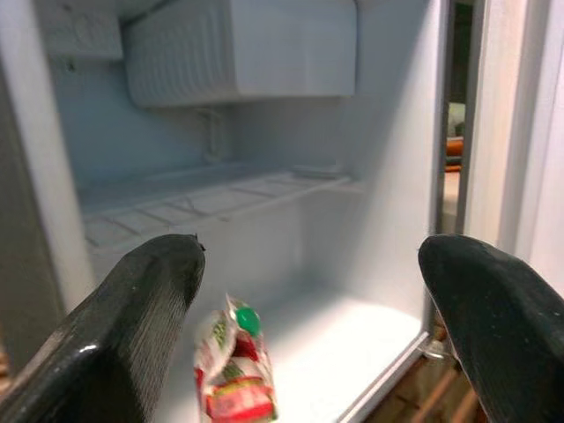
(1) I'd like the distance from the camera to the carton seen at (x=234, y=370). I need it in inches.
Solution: 12.2
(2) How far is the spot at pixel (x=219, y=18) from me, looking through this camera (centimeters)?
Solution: 30.7
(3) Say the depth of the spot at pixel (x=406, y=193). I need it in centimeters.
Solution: 42.0
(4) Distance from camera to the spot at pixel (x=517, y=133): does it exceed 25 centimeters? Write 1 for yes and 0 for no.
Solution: 1
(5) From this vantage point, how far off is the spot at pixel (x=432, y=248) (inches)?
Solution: 3.8
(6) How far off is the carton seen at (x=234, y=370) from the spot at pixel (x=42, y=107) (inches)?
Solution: 10.0
